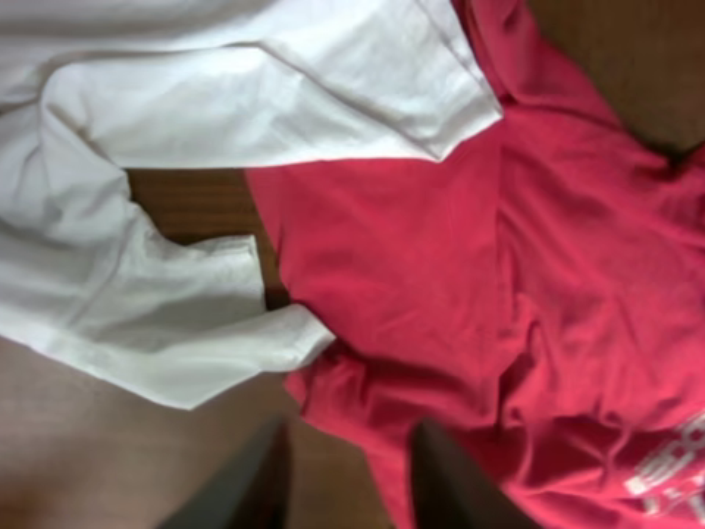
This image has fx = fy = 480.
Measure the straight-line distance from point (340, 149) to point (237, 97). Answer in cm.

7 cm

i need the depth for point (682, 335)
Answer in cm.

29 cm

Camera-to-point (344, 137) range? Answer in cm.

28 cm

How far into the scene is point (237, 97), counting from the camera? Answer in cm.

30 cm

